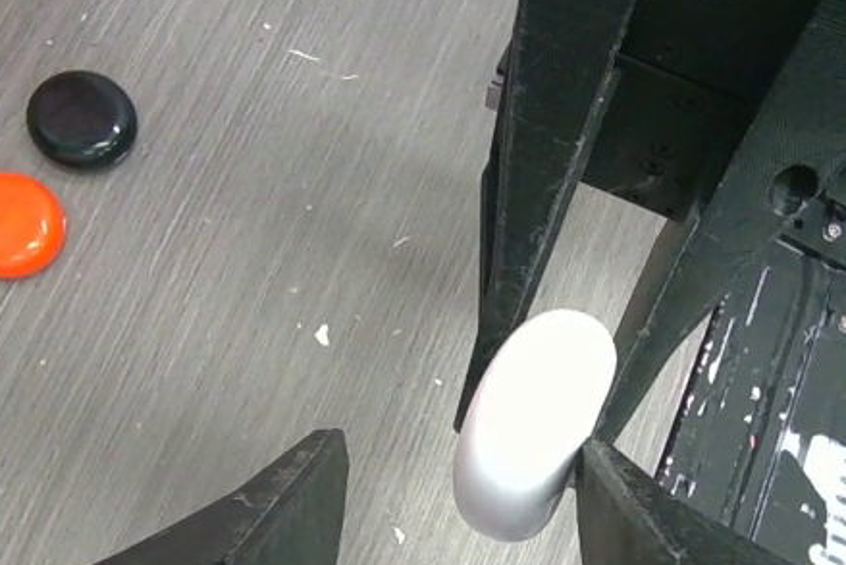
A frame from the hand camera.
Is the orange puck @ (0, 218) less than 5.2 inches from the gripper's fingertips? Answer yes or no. no
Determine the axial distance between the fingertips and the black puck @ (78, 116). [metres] Depth-wise, along the approach, the black puck @ (78, 116) lies in front of the fingers by 0.233 metres.
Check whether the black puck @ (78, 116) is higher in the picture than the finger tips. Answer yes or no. Yes.
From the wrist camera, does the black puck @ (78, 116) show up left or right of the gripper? The side of the gripper that the black puck @ (78, 116) is on is the left.
